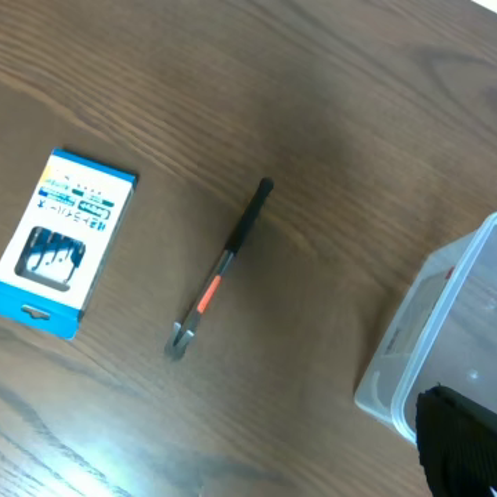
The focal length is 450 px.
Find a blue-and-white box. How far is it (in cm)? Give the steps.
Location: (49, 269)
Edge pixels: (26, 323), (91, 162)
Span in the image = sqrt((91 - 26)^2 + (323 - 162)^2) = 174 px
True span: about 14.9 cm
Distance from the camera = focal length * true span / span in the image = 450 * 14.9 / 174 = 38.5 cm
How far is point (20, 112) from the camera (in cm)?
42.5
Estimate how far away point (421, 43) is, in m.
0.48
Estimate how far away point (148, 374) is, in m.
0.38
